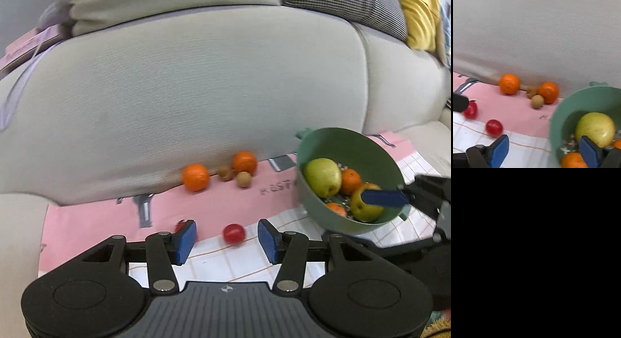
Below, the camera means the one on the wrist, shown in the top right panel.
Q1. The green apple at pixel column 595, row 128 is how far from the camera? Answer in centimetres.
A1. 23.7 centimetres

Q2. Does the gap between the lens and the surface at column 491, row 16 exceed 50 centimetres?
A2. nope

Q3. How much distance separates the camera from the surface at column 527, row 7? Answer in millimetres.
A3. 332 millimetres

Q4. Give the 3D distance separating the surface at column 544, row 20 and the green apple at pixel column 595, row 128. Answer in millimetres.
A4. 225 millimetres

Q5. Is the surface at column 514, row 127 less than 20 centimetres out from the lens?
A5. nope

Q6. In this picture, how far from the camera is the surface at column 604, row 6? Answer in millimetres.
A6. 291 millimetres

